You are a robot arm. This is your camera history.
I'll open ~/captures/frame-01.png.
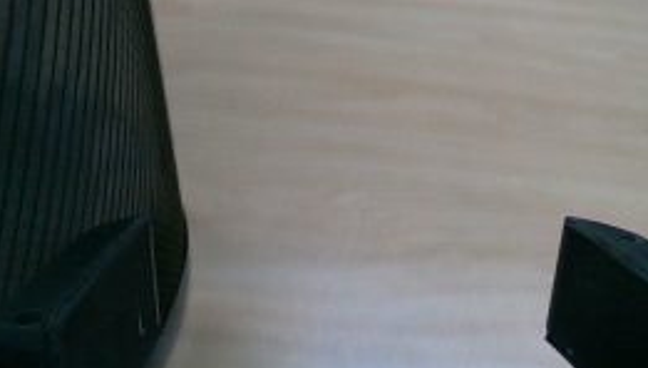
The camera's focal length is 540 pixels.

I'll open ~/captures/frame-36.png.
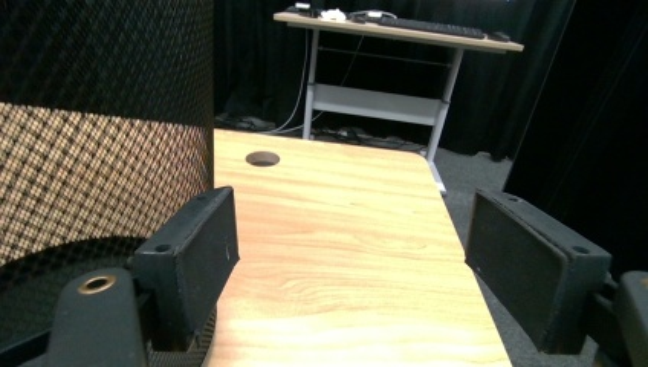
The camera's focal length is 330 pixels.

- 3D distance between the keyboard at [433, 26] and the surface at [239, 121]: 1350 mm.
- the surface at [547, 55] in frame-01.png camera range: 301 mm.
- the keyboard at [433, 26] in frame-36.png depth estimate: 1407 mm.
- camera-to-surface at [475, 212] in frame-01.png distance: 220 mm.
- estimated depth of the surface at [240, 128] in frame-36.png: 2145 mm.
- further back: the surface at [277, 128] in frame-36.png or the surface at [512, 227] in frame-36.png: The surface at [277, 128] in frame-36.png.
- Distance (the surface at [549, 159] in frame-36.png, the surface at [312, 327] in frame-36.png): 1211 mm.
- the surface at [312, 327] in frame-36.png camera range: 255 mm.
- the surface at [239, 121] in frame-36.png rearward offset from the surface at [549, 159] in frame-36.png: 1088 mm.
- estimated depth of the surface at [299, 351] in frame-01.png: 176 mm.
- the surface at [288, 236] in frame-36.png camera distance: 344 mm.
